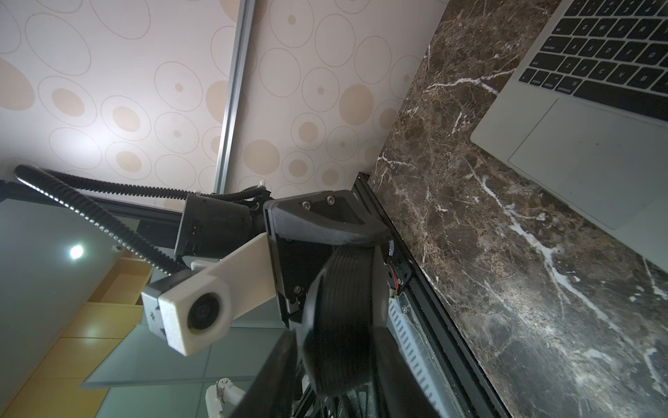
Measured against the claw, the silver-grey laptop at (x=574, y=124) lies right.
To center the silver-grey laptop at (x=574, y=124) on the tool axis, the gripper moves 27.2 cm right and 4.9 cm up.
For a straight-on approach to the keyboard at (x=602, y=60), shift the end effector 29.1 cm right and 10.9 cm up.
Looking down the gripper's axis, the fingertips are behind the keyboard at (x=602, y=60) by 23.4 cm.
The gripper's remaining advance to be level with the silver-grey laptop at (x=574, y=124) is 21.6 cm.
